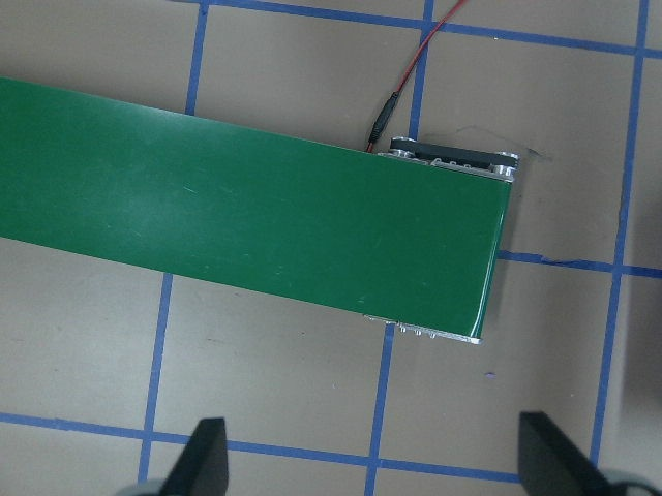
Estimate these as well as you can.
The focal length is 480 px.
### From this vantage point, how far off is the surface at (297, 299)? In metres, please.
0.452

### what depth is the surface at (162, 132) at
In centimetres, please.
45.2

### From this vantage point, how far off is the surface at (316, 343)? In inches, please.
20.5

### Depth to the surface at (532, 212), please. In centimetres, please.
52.3

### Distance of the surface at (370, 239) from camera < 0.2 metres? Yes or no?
no

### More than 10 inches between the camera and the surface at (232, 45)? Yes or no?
yes

